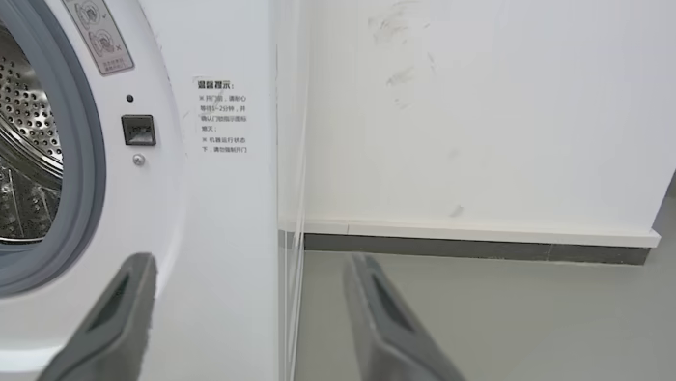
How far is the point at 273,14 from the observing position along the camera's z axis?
28.1 cm

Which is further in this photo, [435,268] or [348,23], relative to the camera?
[435,268]

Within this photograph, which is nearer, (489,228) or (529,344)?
(529,344)

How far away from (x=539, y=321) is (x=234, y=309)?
0.69 metres

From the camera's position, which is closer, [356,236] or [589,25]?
[589,25]

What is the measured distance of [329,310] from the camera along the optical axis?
886 mm

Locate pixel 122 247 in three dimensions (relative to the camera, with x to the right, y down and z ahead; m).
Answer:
(-0.180, 0.046, 0.372)

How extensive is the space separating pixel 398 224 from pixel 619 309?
41.3cm

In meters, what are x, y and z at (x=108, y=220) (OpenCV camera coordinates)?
(-0.185, 0.023, 0.360)

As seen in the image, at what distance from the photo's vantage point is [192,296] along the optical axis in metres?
0.37

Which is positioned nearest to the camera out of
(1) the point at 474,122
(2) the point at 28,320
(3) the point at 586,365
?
(2) the point at 28,320

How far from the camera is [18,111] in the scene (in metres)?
0.71

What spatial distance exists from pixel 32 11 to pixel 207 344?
0.938 ft

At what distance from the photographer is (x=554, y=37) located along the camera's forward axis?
87.1cm

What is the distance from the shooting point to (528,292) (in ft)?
3.17

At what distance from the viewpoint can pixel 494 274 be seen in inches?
39.91

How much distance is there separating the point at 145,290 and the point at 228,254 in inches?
10.27

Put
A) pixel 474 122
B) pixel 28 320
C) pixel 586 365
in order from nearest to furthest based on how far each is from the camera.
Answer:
pixel 28 320
pixel 586 365
pixel 474 122

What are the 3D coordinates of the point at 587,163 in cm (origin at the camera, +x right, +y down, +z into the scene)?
(44.3, -4.5, 96.7)

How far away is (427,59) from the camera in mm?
889

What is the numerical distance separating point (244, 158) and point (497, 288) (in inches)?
30.70

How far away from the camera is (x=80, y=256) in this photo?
37.5cm

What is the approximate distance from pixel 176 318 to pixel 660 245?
110.1cm
